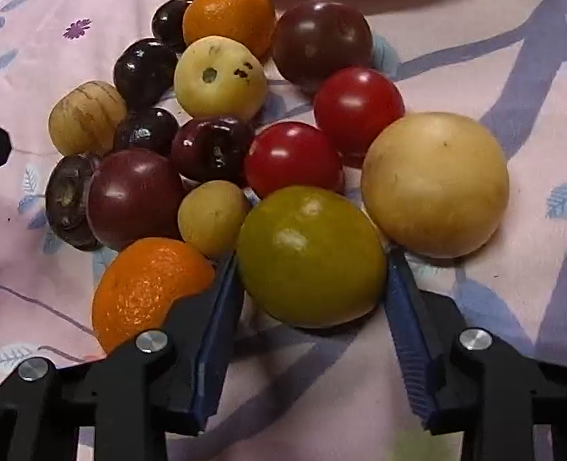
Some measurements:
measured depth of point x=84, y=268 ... 16.9 centimetres
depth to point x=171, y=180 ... 14.3 centimetres
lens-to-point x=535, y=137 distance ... 13.0 centimetres
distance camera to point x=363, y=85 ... 13.3 centimetres
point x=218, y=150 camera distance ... 14.4 centimetres
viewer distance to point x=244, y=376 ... 12.7 centimetres
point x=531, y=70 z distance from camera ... 14.3 centimetres
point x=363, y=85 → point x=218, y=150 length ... 5.5 centimetres
